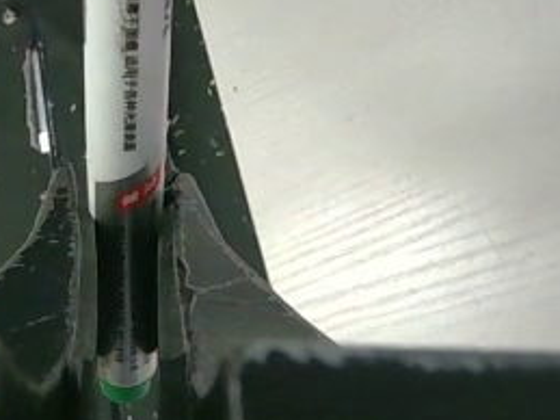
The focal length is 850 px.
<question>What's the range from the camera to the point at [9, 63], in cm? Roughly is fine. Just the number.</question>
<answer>49</answer>
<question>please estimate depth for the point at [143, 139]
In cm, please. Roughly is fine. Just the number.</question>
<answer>10</answer>
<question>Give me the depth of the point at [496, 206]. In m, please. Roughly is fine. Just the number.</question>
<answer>0.35</answer>
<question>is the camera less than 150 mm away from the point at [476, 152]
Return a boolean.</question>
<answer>False</answer>
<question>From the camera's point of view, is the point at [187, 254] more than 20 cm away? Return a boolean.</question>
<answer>False</answer>
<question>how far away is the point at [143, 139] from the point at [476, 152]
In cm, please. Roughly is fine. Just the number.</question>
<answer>28</answer>
